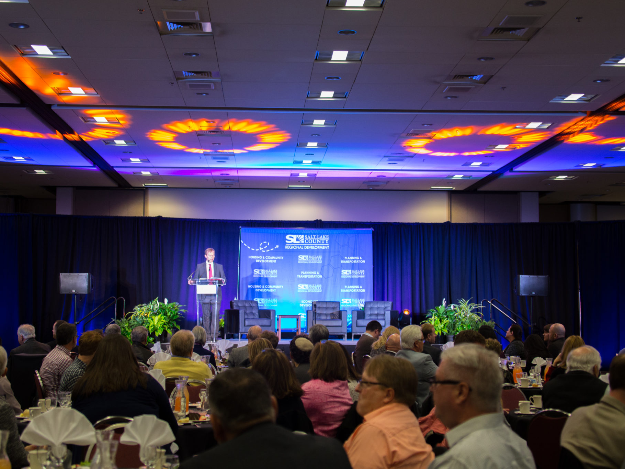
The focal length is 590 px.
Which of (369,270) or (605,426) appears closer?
(605,426)

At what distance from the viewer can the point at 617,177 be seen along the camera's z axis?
44.3 ft

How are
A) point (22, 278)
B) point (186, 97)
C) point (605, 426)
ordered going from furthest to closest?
point (22, 278) > point (186, 97) > point (605, 426)

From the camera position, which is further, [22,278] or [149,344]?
[22,278]

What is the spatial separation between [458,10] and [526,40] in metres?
1.12

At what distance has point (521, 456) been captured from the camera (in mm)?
1670

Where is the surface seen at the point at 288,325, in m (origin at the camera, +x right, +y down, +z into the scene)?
(-0.57, 2.17, 14.06)

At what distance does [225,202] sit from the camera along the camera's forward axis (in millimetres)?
15598

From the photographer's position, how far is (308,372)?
12.7 feet

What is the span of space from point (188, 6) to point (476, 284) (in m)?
11.0

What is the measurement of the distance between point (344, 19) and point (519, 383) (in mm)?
4027

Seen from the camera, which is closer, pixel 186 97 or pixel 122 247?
pixel 186 97

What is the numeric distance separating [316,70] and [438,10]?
78.3 inches

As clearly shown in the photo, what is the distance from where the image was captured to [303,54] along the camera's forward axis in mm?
7101

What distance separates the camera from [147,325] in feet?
41.6

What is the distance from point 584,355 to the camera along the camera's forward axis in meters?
3.81

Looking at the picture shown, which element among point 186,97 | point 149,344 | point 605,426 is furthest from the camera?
point 149,344

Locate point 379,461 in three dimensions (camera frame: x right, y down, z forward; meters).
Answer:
(0.25, 0.84, 2.17)

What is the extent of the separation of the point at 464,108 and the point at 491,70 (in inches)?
58.5

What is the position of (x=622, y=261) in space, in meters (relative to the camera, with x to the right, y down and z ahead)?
(7.40, 0.64, 14.10)

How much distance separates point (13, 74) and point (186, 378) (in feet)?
19.2

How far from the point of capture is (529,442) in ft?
10.7

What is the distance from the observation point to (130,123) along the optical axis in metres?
9.88
